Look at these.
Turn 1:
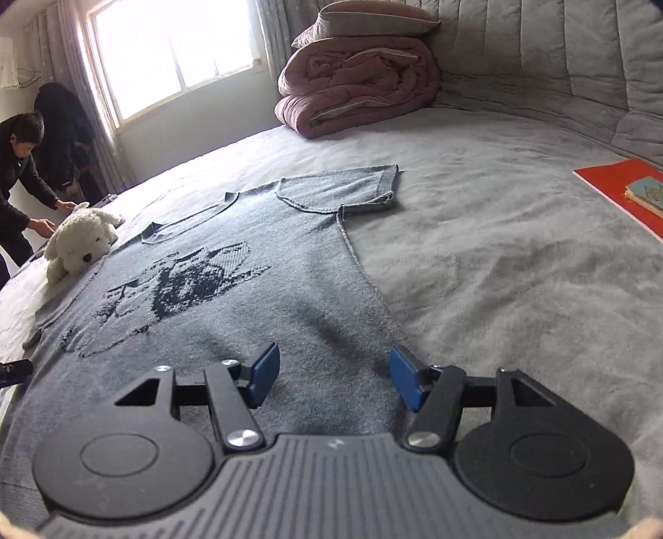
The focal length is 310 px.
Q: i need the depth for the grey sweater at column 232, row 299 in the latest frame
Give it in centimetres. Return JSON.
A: {"estimate_cm": 25.7}
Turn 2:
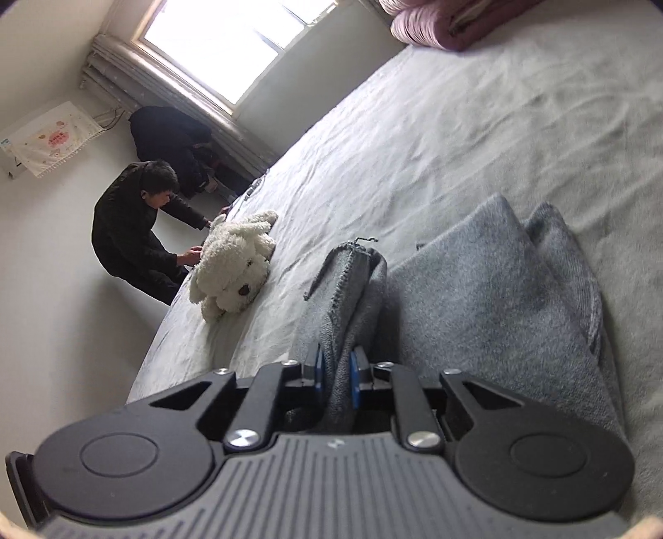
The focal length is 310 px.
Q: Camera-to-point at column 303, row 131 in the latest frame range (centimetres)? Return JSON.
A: {"estimate_cm": 239.5}
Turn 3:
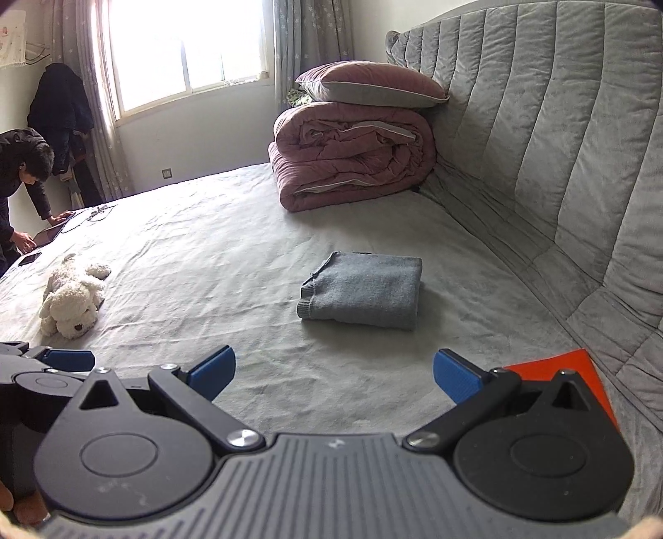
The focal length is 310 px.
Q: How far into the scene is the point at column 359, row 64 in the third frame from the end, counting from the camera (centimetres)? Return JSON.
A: {"estimate_cm": 80.9}
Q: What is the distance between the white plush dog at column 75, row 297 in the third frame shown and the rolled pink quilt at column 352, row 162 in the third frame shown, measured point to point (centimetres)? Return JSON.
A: {"estimate_cm": 88.1}
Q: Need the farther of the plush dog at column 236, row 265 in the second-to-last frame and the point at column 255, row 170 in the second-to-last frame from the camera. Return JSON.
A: {"estimate": "point at column 255, row 170 in the second-to-last frame"}
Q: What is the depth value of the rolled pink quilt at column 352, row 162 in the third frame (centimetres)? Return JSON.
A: {"estimate_cm": 94.5}
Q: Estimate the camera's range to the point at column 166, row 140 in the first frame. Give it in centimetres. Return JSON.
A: {"estimate_cm": 219.4}
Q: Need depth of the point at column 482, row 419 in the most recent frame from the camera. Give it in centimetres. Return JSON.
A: {"estimate_cm": 6.5}
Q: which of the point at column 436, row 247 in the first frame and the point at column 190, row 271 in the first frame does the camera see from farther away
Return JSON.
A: {"estimate": "point at column 190, row 271 in the first frame"}
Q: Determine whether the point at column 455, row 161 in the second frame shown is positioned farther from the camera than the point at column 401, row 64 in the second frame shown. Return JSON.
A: {"estimate": false}
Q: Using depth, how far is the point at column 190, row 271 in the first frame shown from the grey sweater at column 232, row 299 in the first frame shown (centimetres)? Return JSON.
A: {"estimate_cm": 10.3}
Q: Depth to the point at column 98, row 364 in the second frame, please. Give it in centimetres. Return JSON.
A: {"estimate_cm": 144.3}
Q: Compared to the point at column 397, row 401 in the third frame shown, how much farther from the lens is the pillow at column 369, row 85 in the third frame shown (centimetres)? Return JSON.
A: {"estimate_cm": 38.7}
